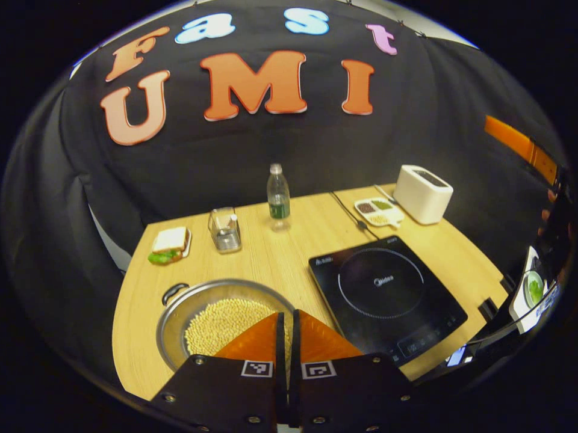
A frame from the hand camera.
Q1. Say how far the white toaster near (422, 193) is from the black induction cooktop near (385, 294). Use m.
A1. 0.377 metres.

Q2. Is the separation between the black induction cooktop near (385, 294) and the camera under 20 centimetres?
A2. Nope.

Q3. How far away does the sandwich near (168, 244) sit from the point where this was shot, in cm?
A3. 44.3 centimetres.

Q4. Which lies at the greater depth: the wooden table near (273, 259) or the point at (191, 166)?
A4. The point at (191, 166).

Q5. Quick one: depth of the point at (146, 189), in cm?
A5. 64.0 centimetres.

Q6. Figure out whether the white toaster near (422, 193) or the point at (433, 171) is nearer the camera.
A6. The white toaster near (422, 193).

